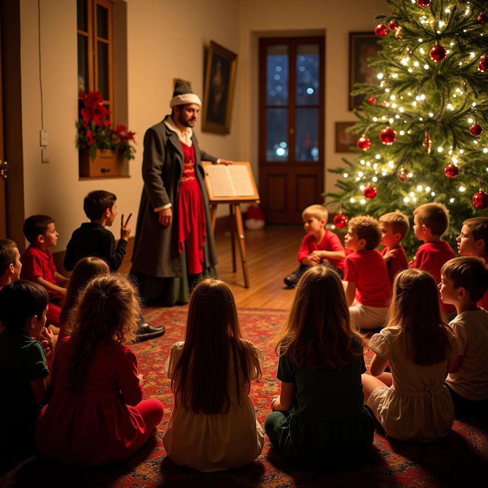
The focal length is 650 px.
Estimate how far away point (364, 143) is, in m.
4.680
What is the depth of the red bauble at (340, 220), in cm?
492.2
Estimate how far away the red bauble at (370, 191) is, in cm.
465.6
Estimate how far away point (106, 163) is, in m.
5.770
